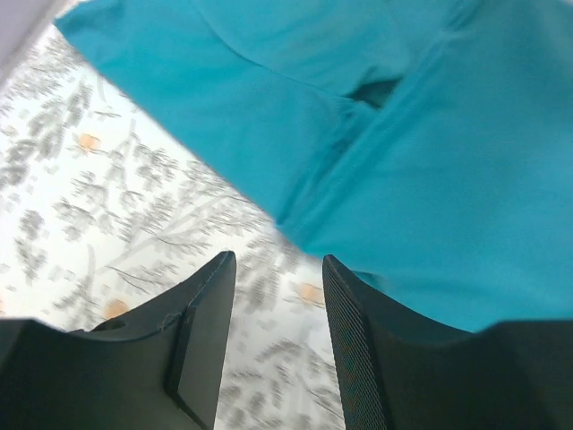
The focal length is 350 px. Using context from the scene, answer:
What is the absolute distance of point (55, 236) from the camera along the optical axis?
260 millimetres

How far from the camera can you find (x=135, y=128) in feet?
0.86

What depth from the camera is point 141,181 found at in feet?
0.84

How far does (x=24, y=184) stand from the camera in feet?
0.88

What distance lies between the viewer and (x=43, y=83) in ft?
0.92

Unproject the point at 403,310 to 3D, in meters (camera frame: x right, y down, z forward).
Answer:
(0.031, 0.023, 0.087)

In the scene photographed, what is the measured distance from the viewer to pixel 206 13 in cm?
25.3

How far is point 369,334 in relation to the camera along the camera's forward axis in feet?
0.23

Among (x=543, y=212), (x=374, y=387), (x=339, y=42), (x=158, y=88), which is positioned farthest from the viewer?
(x=158, y=88)

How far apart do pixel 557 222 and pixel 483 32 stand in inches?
4.94

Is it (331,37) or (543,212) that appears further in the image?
(331,37)

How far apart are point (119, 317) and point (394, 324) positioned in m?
0.06

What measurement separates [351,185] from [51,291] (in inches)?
8.93

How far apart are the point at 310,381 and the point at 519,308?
0.429 ft

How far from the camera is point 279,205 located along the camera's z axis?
23.1 cm

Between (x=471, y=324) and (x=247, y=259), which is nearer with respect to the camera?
(x=471, y=324)

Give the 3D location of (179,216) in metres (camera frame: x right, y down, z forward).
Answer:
(-0.071, -0.001, 0.250)
